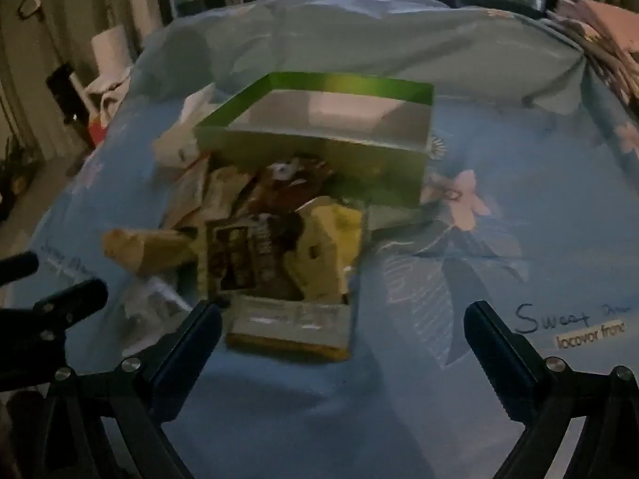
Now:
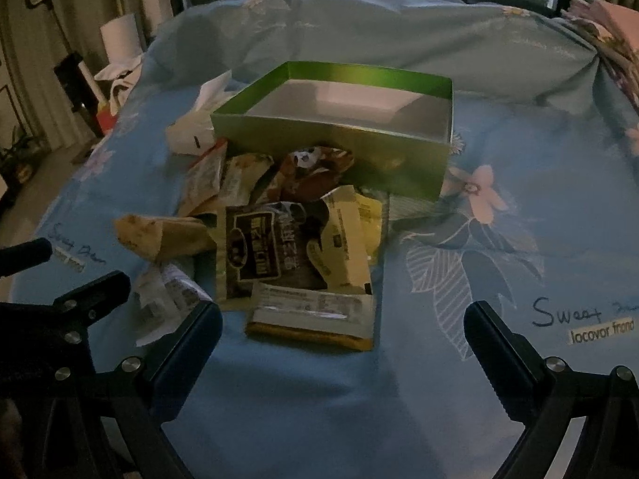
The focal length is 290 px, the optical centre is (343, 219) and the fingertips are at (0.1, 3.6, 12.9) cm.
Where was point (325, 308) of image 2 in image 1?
[302, 319]
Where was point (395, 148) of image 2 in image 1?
[374, 157]
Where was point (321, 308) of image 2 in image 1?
[298, 318]
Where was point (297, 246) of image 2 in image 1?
[274, 258]
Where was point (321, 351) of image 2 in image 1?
[298, 360]
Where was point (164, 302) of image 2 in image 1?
[148, 313]
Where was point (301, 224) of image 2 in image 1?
[278, 236]
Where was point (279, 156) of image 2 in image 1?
[259, 169]
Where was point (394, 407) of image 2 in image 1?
[373, 414]
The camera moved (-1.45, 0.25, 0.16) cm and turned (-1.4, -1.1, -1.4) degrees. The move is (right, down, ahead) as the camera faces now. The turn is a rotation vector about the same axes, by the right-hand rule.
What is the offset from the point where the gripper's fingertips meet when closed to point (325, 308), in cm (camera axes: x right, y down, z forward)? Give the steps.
In image 1: (302, 319)
Lens distortion: too large to triangulate
Estimated depth ≈ 19.7 cm
Right of the camera ≈ -1.3 cm
Down from the camera ≈ 6.3 cm
Offset = (right, down, depth) − fingertips = (-1.3, 6.3, 19.7) − (0.1, 3.6, 12.9) = (-1.4, 2.7, 6.8) cm
Between the fingers? no
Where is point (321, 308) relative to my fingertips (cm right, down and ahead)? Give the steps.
In image 1: (298, 318)
Lens distortion: too large to triangulate
Estimated depth ≈ 19.7 cm
Right of the camera ≈ -1.6 cm
Down from the camera ≈ 6.3 cm
Offset = (right, down, depth) − fingertips = (-1.6, 6.3, 19.7) − (0.1, 3.6, 12.9) = (-1.7, 2.7, 6.8) cm
Between the fingers? no
